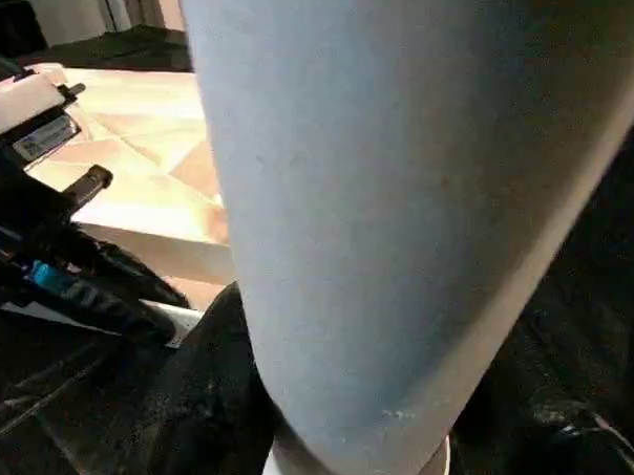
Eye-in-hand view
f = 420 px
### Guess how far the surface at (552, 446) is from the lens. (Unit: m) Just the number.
0.064

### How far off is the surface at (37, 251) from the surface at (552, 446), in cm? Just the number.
23.1

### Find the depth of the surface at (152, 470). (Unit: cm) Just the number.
5.6

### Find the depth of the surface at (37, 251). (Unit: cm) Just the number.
20.9

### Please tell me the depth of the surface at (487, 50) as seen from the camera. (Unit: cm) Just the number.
3.3

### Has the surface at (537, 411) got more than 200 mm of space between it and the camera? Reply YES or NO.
NO

